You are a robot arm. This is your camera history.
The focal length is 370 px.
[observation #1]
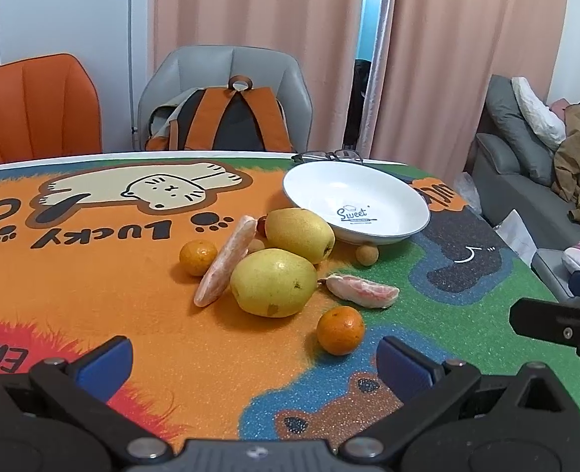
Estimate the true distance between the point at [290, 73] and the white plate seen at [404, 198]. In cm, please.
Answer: 58.7 cm
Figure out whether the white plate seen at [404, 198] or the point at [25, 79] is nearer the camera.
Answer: the white plate seen at [404, 198]
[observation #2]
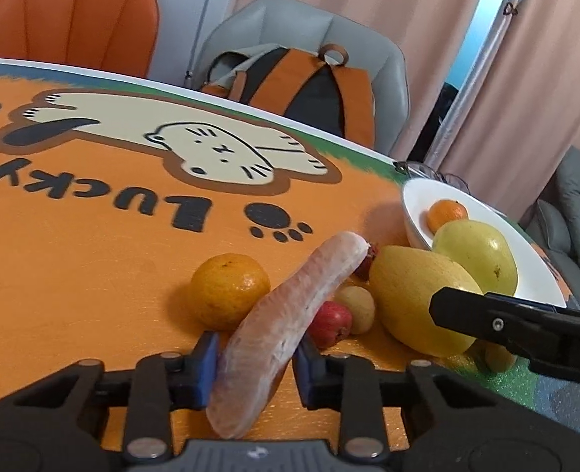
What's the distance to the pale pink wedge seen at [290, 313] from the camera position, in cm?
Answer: 12.3 cm
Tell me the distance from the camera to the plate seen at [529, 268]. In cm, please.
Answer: 33.9 cm
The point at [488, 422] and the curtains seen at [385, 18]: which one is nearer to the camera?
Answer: the point at [488, 422]
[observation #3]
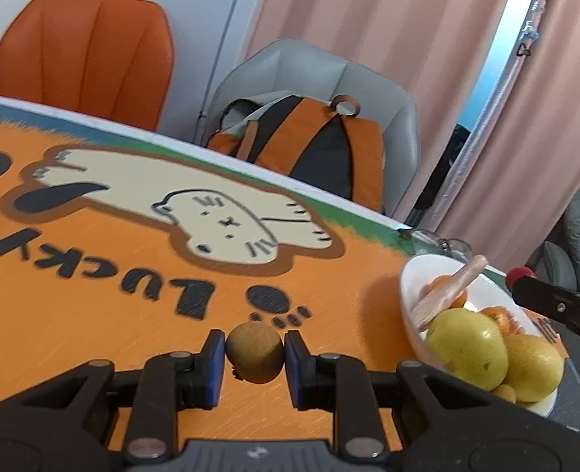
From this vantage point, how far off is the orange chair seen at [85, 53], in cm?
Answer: 76.6 cm
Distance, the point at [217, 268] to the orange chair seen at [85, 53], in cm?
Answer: 82.7 cm
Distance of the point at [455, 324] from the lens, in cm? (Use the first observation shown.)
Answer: 36.5 cm
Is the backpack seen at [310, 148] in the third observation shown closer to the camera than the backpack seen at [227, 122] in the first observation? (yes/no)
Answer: yes
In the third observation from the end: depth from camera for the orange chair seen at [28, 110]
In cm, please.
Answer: 87.1 cm
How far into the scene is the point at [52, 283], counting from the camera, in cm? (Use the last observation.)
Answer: 21.4 cm
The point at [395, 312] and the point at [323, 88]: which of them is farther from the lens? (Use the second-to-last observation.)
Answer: the point at [323, 88]
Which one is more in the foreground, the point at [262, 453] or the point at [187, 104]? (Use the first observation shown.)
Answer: the point at [262, 453]
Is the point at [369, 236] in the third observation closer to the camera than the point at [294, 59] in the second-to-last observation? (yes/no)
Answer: yes
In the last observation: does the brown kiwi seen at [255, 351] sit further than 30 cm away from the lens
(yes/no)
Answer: no
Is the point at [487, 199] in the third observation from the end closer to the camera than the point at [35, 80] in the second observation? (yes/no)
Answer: no
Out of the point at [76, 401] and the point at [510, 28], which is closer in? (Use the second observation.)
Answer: the point at [76, 401]
